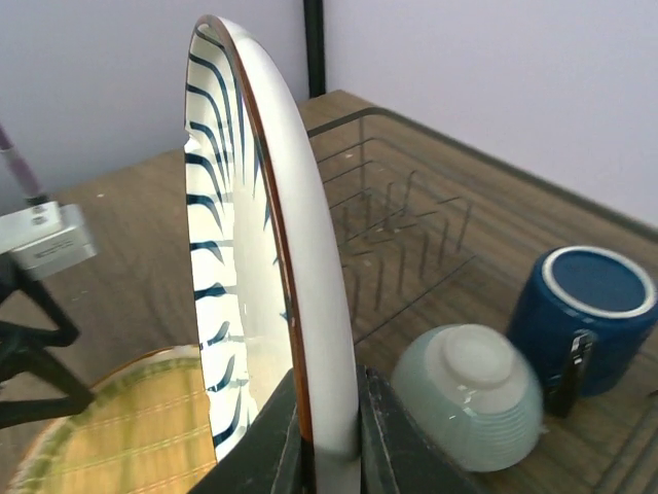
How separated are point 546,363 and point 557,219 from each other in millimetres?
267

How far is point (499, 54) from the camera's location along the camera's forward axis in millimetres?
541

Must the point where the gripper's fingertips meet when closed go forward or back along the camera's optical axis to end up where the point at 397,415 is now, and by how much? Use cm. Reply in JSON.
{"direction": "back", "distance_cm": 2.7}

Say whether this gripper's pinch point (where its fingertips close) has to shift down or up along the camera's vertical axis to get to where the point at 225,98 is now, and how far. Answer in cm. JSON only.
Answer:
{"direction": "up", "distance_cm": 9.6}

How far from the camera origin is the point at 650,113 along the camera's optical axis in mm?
443

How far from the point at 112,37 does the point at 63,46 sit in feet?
0.221

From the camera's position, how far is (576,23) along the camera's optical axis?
17.92 inches

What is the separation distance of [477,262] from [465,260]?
1.3cm

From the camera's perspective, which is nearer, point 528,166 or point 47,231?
point 47,231

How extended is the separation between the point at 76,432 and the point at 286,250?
0.319 m

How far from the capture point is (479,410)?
27.0 cm

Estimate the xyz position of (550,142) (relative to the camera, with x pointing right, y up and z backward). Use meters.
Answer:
(0.307, 0.143, -0.545)

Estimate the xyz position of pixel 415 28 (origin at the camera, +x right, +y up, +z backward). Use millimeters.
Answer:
(139, 341, -621)

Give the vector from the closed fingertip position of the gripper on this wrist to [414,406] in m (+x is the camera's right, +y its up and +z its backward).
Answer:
(0.061, -0.079, -0.191)

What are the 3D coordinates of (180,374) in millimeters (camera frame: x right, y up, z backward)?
(-120, -104, -328)

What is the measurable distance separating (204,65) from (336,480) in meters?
0.160

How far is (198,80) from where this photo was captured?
177 mm

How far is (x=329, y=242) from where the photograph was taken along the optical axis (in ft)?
0.245

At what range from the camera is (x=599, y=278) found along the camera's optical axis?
288 mm

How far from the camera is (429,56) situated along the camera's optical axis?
24.70 inches

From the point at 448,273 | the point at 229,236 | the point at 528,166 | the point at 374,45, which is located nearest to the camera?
the point at 229,236

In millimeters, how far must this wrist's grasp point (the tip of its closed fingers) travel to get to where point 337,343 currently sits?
29

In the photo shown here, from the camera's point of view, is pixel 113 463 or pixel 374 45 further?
pixel 374 45

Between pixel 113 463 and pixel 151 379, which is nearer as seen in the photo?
pixel 113 463

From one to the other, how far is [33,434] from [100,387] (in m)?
0.071

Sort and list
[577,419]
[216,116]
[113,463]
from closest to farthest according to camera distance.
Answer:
[216,116] → [113,463] → [577,419]

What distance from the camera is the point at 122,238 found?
1.645 feet
